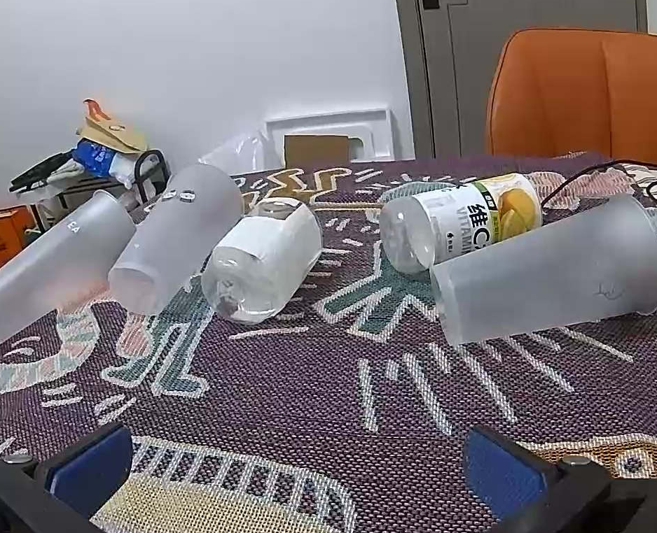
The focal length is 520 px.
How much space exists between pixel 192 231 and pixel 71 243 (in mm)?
128

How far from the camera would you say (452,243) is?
40.4 cm

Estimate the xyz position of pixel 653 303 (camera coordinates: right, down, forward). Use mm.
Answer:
(221, 21, 305)

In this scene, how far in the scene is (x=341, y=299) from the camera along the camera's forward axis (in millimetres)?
413

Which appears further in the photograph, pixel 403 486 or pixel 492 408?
pixel 492 408

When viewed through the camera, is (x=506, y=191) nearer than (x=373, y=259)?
Yes

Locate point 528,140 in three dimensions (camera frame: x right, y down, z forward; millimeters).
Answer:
(329, -209, 799)

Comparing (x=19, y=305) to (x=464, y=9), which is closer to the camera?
(x=19, y=305)

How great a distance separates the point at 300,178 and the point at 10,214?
6.985 ft

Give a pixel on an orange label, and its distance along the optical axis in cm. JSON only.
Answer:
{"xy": [460, 222], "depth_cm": 40.2}

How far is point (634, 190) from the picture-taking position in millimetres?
498

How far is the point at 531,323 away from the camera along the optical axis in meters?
0.326

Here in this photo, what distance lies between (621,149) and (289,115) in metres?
1.318

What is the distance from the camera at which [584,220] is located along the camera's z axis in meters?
0.321

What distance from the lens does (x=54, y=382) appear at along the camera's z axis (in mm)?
362

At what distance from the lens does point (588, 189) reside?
52.6cm

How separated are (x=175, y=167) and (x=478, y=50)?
1.273m

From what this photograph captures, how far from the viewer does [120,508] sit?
10.08 inches
